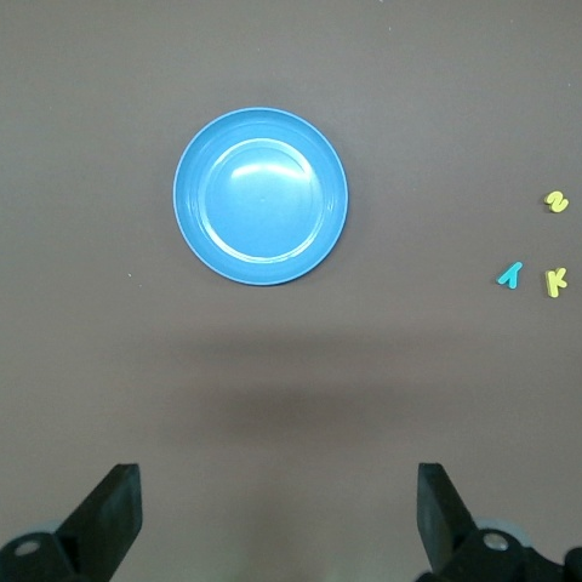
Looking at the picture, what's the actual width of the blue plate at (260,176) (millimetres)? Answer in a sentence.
To fit around the blue plate at (260,176), the fingers should spread 195 mm.
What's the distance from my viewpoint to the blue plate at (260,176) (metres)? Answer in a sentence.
From the lens, the blue plate at (260,176) is about 0.543 m away.
